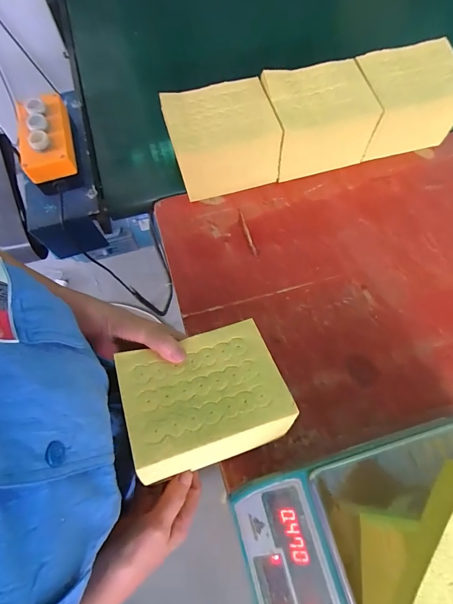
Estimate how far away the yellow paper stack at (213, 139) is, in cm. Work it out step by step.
Edges: (213, 84), (239, 191)
Actual size ≈ 18.6 cm
Apparent size = √((239 - 213)² + (191 - 84)²) = 110 px
Focal length ≈ 340 px
Depth = focal length × actual size / apparent size = 340 × 18.6 / 110 = 57.5 cm
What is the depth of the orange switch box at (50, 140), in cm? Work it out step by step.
Edges: (36, 97), (52, 181)
Actual size ≈ 13.8 cm
Apparent size = √((52 - 36)² + (181 - 97)²) = 86 px
Depth = focal length × actual size / apparent size = 340 × 13.8 / 86 = 54.6 cm
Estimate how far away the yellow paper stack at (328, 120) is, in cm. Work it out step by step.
Edges: (281, 126), (382, 108)
Actual size ≈ 17.7 cm
Apparent size = √((382 - 281)² + (126 - 108)²) = 103 px
Depth = focal length × actual size / apparent size = 340 × 17.7 / 103 = 58.4 cm
